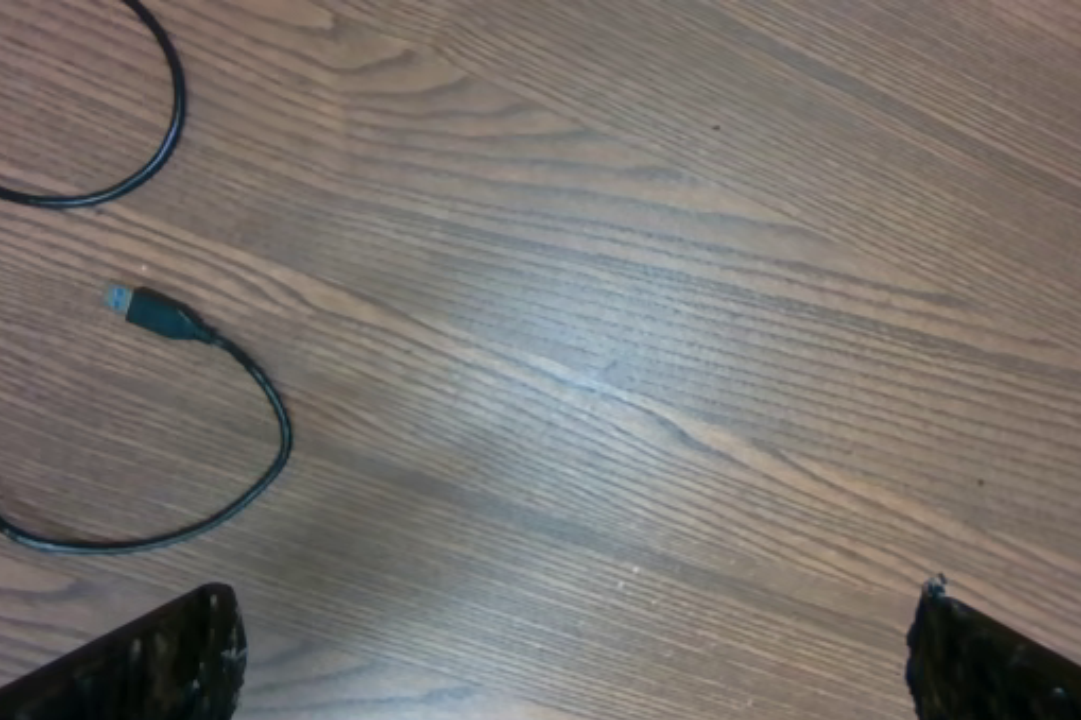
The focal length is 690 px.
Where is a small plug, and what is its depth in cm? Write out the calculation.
Location: (151, 309)
Endpoints: (108, 291), (213, 338)
Size in the image = √((213 − 108)² + (338 − 291)²) = 115 px
Actual size ≈ 4.8 cm
Depth = focal length × actual size ÷ size in the image = 690 × 4.8 ÷ 115 = 28.8 cm
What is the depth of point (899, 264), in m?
0.390
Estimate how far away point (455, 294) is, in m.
0.338
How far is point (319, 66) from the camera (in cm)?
32.6
